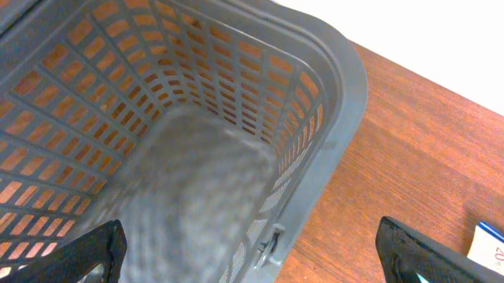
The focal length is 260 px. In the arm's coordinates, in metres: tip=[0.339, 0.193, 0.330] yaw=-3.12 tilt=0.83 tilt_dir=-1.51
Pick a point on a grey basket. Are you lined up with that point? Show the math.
Grey basket: pixel (161, 90)
Spot straight below the gripper: (255, 236)
Error right in the picture ≈ -0.160 m
Error up in the picture ≈ 0.228 m
Picture right, in the arm's axes = (cos(yaw), sin(yaw)) = (cos(-3.12), sin(-3.12)) = (-1.000, -0.022)
Picture up, in the arm's axes = (-sin(yaw), cos(yaw)) = (0.022, -1.000)
Move = error right × picture right + error up × picture up = -0.160 × (-1.000, -0.022) + 0.228 × (0.022, -1.000) = (0.165, -0.224) m
Goal = tip + move = (0.339, 0.193) + (0.165, -0.224) = (0.504, -0.031) m
Distance to move = √(0.165² + (-0.224)²) = 0.278 m
Lined up (within 0.02 m)? 0.278 ≥ 0.02, so no
